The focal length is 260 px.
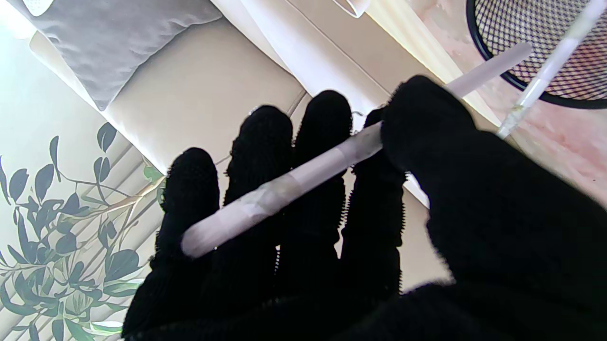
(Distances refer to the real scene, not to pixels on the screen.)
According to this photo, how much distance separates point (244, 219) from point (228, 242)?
1.0 centimetres

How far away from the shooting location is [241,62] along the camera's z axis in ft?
1.184

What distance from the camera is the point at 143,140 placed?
338 millimetres

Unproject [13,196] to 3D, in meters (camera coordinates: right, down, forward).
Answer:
(-0.377, 0.036, 0.339)

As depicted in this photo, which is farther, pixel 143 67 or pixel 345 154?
pixel 143 67

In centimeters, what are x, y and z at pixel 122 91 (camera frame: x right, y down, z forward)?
(-23.1, -10.5, 34.5)

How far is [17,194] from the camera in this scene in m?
0.340

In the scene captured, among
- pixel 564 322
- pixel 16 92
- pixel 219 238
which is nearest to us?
pixel 564 322

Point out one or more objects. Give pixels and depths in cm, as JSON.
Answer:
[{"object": "white brush", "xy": [304, 178], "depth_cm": 9.4}]

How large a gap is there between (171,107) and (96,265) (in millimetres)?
243

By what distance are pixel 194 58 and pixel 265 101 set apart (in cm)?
11.3

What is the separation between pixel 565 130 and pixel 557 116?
0.020 metres

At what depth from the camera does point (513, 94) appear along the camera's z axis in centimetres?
30.9

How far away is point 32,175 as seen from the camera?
13.31 inches

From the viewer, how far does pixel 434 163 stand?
65 millimetres

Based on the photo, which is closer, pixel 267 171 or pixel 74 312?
pixel 267 171

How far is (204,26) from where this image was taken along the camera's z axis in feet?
1.175

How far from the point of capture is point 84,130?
1.110 ft
